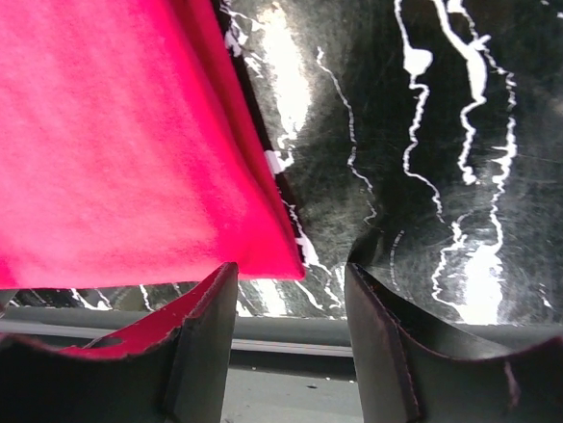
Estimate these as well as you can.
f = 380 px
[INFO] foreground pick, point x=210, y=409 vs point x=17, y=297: point x=210, y=409
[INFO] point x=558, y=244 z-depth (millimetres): 115
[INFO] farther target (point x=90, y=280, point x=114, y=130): point x=90, y=280
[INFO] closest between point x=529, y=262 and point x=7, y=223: point x=529, y=262
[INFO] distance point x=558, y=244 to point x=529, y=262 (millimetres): 11
